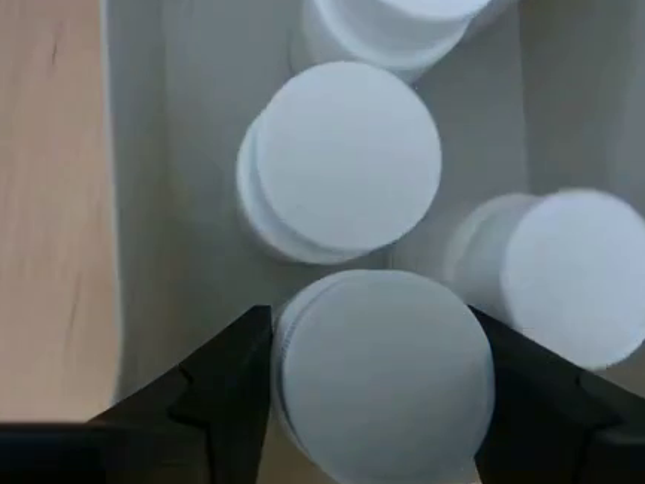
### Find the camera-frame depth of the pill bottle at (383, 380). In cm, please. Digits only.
8

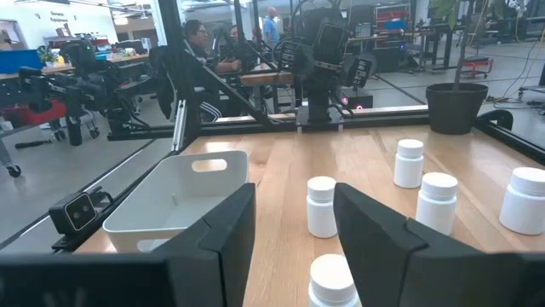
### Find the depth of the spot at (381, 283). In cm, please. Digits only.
7

